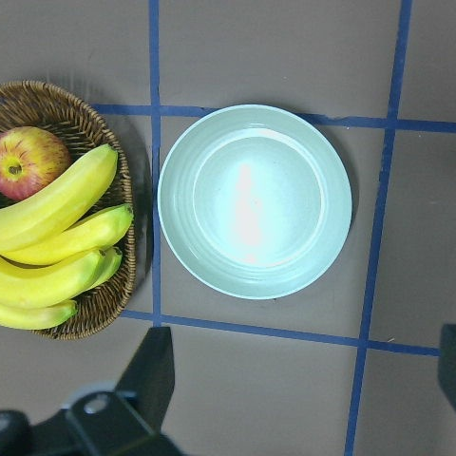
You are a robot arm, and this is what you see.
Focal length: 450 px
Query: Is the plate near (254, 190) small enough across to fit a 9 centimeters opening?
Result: No.
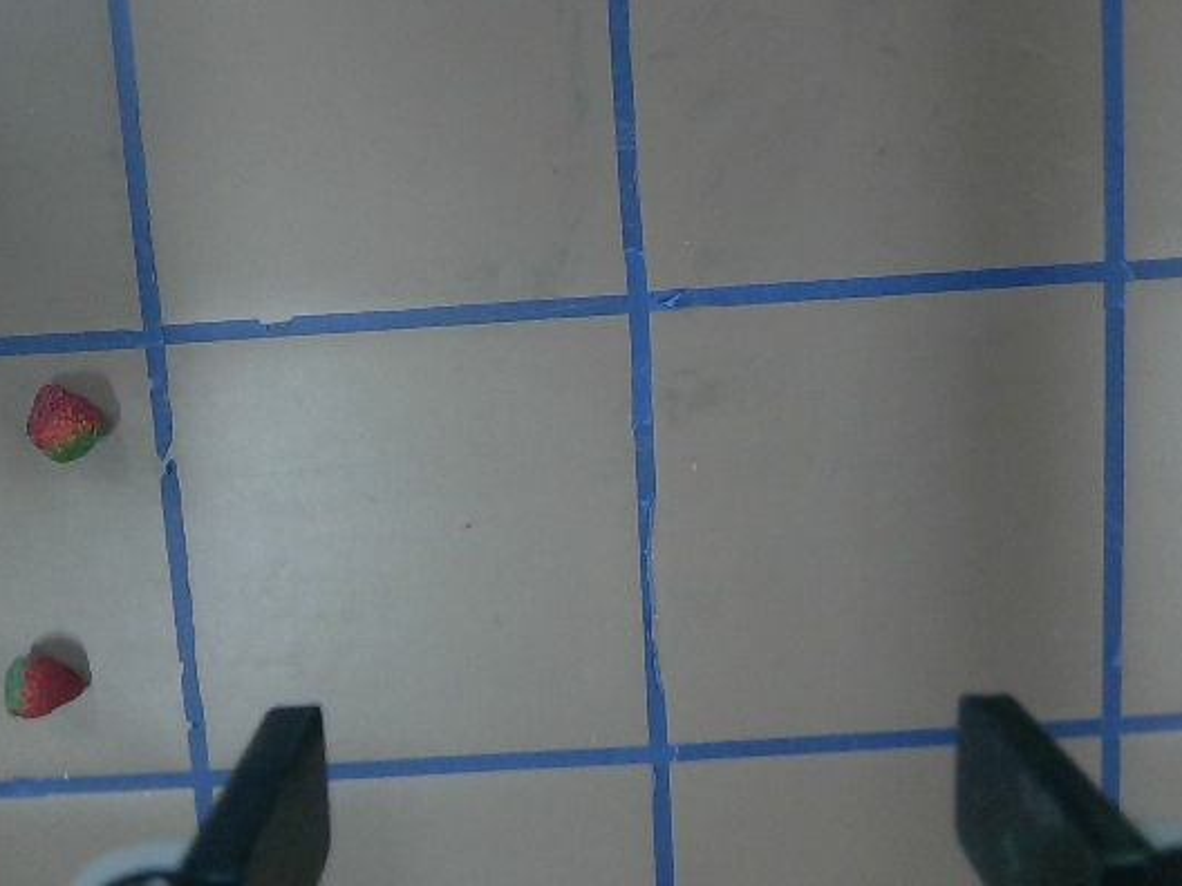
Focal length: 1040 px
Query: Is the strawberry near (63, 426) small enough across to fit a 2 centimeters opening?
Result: No.
